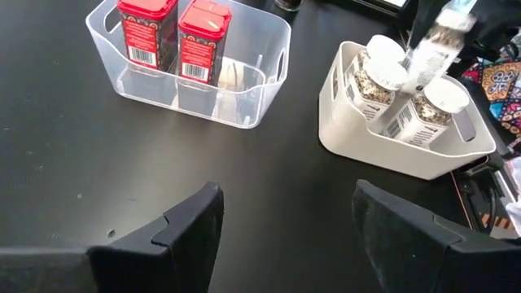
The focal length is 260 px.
Suppose you trimmed away the right half of the picture. Would most of the held jar near (431, 45) remain?
[A] yes [B] no
Answer:
[B] no
Does dragging the held jar near (431, 45) rightward take it away from the middle of the image?
[A] yes [B] no
Answer:
[A] yes
